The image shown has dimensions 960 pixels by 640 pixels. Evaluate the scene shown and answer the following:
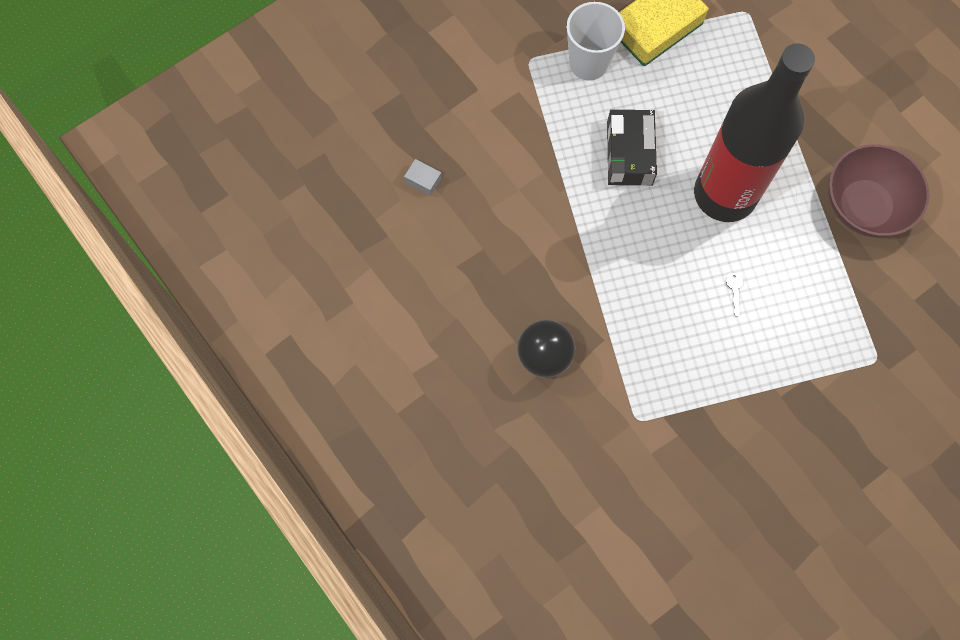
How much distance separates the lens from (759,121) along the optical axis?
108.4 centimetres

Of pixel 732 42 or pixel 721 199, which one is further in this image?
pixel 732 42

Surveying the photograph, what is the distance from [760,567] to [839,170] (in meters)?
0.47

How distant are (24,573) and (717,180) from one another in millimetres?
1335

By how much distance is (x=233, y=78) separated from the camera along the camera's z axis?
133.7cm

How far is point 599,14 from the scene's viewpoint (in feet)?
4.24

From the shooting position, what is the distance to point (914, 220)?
1246 mm

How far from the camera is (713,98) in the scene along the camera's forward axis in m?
1.33

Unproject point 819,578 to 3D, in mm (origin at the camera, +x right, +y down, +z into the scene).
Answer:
(359, 274, 1164)

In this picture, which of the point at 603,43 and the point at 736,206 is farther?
the point at 603,43

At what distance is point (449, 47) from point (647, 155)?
0.932ft

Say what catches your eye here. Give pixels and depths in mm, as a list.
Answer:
- sponge [659, 25]: 1322 mm
- ball [546, 348]: 1172 mm

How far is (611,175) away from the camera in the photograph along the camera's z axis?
1270mm

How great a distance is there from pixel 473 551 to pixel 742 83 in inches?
25.51

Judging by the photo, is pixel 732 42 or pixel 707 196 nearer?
pixel 707 196

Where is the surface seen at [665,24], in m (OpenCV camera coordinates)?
(0.223, -0.355, 1.322)

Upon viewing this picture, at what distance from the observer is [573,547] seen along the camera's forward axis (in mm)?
1172

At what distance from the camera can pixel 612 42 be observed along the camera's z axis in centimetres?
130.9
